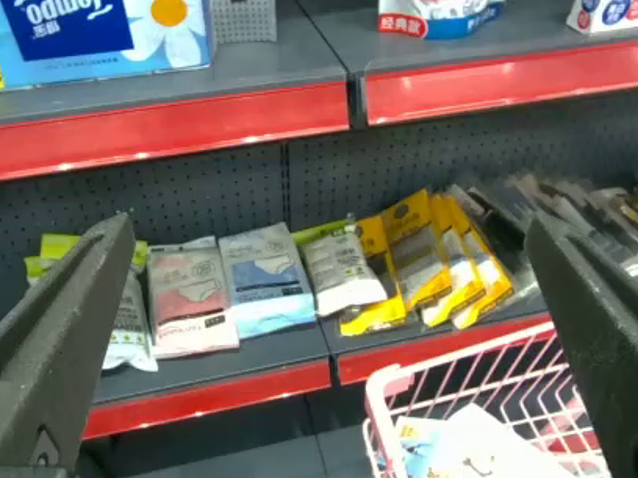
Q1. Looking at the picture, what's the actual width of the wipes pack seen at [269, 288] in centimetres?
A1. 11.6

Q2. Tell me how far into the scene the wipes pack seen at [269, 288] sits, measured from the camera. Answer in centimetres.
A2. 73.9

